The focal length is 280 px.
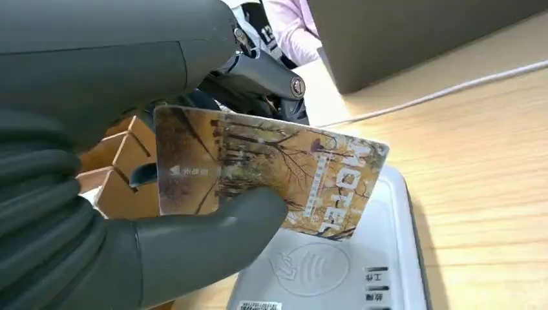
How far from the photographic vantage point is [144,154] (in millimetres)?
205

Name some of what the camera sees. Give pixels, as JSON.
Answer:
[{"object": "sensor", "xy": [337, 265]}, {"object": "card", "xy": [271, 170]}]

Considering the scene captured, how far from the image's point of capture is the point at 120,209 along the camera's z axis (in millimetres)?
181

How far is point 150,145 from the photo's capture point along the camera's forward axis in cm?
21.1

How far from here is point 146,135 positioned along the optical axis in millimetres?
209

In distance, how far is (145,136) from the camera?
0.208 metres
